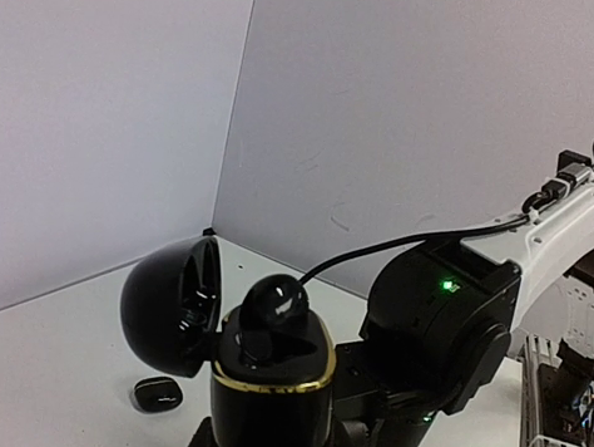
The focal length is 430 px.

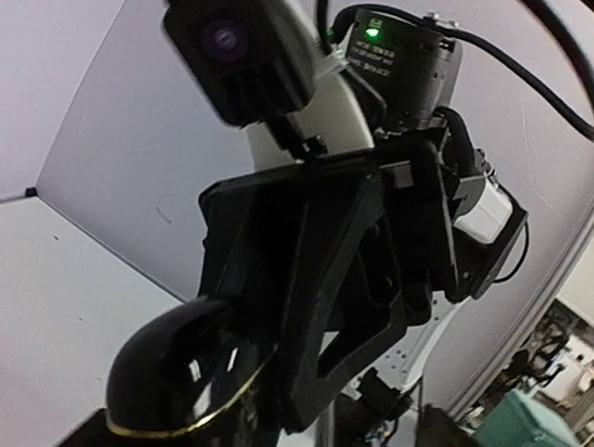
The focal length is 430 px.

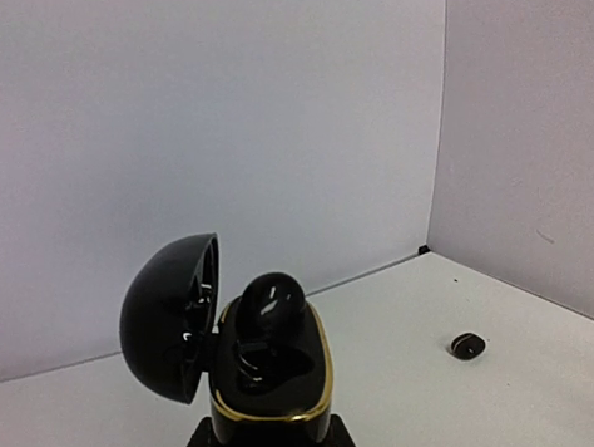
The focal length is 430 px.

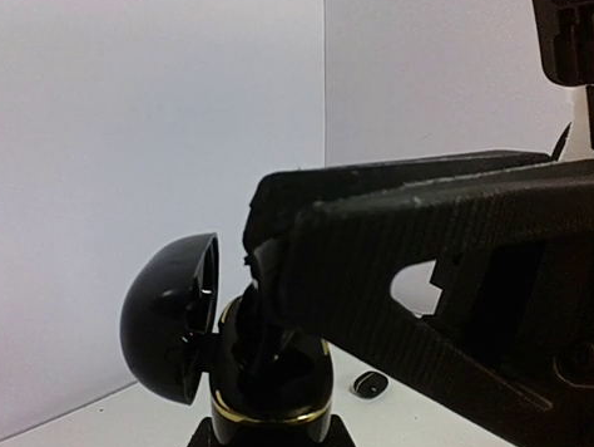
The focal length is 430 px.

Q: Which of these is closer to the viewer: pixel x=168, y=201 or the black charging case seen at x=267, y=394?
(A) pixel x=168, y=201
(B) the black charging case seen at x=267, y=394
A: B
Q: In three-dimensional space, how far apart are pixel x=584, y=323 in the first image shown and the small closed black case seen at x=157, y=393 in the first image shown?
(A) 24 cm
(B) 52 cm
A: B
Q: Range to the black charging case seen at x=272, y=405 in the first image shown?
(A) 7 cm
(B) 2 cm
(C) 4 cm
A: A
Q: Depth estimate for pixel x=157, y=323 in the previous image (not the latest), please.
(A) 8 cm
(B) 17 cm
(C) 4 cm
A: A
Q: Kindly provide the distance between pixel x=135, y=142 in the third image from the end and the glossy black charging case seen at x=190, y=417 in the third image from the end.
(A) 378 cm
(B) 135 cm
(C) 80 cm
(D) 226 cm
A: C
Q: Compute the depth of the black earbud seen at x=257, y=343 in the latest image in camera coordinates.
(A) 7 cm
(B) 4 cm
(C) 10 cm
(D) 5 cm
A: A
